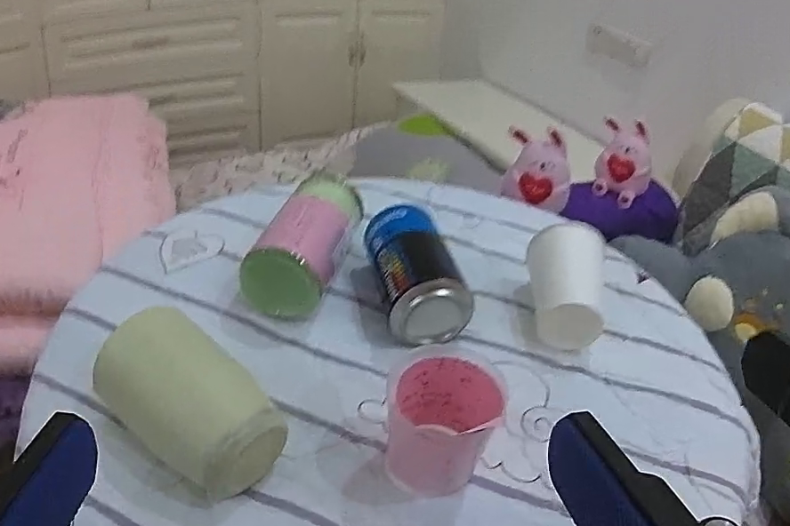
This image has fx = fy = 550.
In the image, going from the pale green cup located at [189, 412] to the pink-and-green can located at [299, 248], is the direction up or down? Up.
Tell me which way the pale green cup located at [189, 412] should move sideways to be centred in the frame. Right.
In the displayed image, does the white paper cup located at [567, 284] lie down or up relative to the pale green cup located at [189, 412]? Up.
